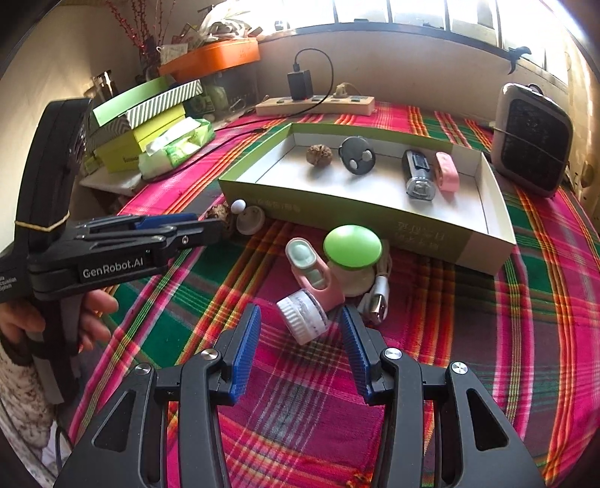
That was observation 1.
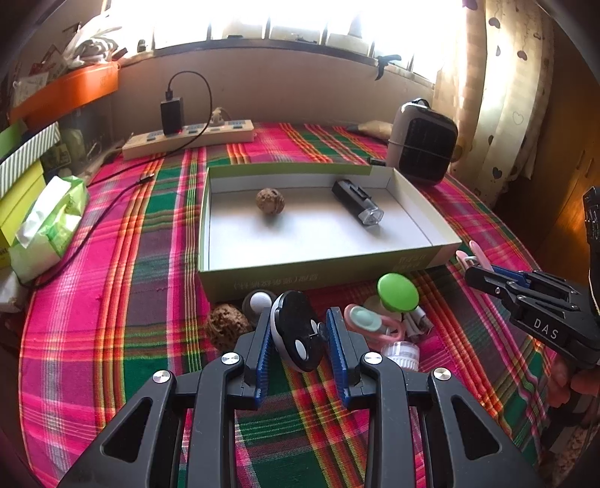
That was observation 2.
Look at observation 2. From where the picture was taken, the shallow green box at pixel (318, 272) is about 16 cm away.
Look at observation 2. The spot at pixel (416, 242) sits 23 cm from the camera.
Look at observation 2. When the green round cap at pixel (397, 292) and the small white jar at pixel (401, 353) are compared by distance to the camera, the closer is the small white jar.
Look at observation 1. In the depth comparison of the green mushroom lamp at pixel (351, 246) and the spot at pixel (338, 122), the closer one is the green mushroom lamp at pixel (351, 246).
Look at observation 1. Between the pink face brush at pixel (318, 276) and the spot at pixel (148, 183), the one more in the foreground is the pink face brush at pixel (318, 276).
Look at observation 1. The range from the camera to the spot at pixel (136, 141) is 33 cm.
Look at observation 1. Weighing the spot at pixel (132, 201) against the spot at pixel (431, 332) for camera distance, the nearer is the spot at pixel (431, 332).
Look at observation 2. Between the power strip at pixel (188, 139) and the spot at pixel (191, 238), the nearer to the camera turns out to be the spot at pixel (191, 238).
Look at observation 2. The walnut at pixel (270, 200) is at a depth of 21 cm.
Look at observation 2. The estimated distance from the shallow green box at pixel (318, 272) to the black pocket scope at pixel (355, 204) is 11 cm.
